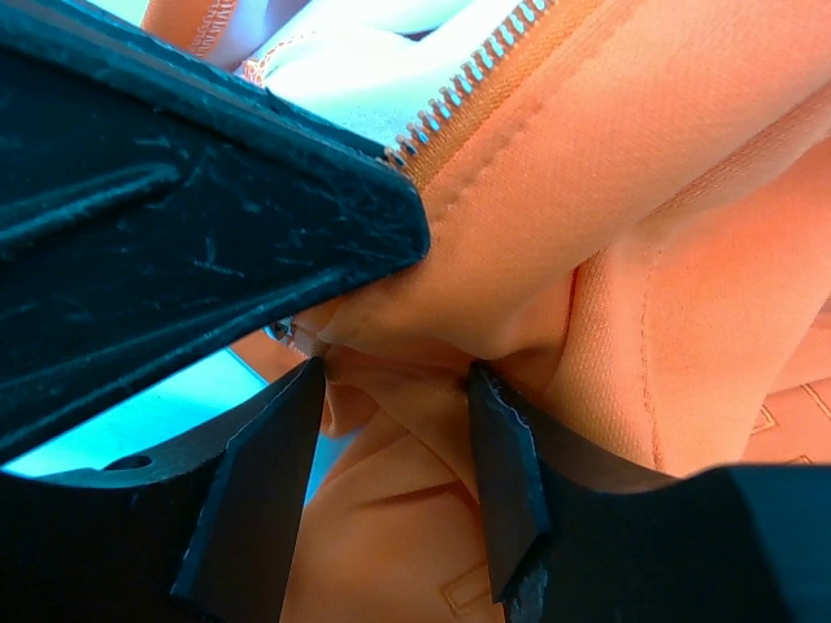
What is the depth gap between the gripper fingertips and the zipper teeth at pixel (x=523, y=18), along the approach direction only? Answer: 6 millimetres.
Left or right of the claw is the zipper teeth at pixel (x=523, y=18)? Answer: Right.
